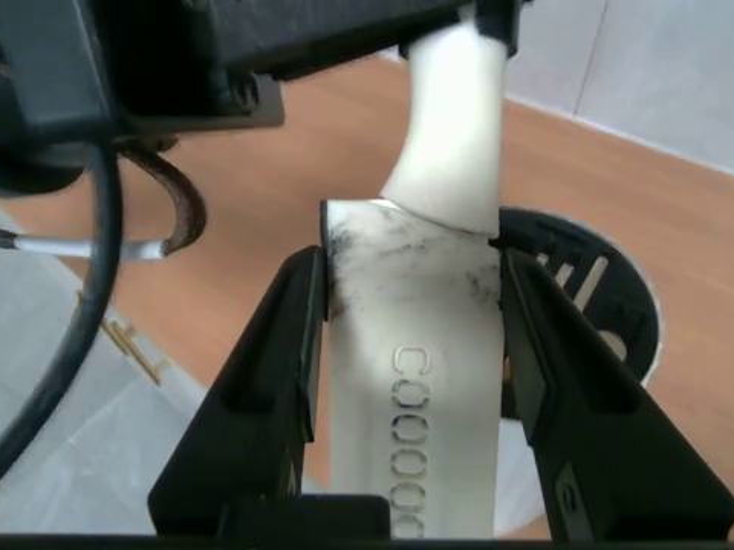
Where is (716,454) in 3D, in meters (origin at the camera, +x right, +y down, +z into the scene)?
(0.282, 0.145, 0.395)

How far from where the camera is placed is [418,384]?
0.431 ft

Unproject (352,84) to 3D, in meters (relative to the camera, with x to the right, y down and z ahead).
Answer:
(-0.024, -0.326, 0.854)

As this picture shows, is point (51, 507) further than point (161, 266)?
Yes

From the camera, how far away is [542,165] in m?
0.64

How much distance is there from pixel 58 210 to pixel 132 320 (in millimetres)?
254

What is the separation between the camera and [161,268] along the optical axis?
0.59 meters

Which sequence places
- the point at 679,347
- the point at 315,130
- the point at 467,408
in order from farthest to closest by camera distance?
the point at 315,130, the point at 679,347, the point at 467,408

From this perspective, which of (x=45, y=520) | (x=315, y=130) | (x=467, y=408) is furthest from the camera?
(x=45, y=520)

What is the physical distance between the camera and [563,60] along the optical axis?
0.64m

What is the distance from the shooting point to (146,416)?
1.34 metres

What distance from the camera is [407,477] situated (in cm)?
13.2

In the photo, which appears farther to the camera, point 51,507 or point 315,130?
point 51,507

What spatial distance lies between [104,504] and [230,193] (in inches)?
38.08

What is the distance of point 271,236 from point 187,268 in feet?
0.34

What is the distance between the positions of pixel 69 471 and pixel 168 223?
986mm

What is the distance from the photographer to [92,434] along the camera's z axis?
1.31 metres

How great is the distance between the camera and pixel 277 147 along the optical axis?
0.74 meters

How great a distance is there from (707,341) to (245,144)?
2.093ft

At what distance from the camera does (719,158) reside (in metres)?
0.59

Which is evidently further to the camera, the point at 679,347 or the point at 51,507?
the point at 51,507

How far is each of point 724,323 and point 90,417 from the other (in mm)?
1394

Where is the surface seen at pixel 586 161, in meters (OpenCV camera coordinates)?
(0.285, -0.148, 0.641)
